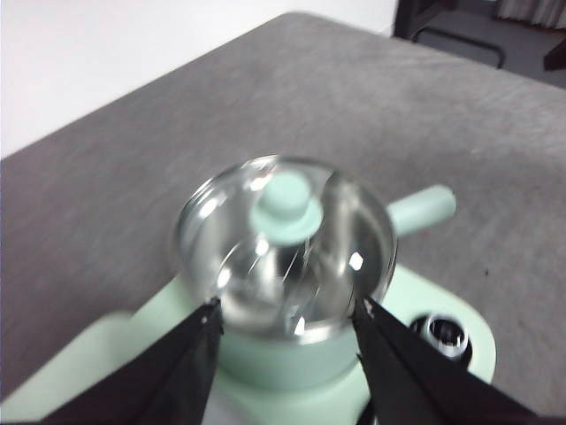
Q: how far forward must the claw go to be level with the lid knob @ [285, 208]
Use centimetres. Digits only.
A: 14.0
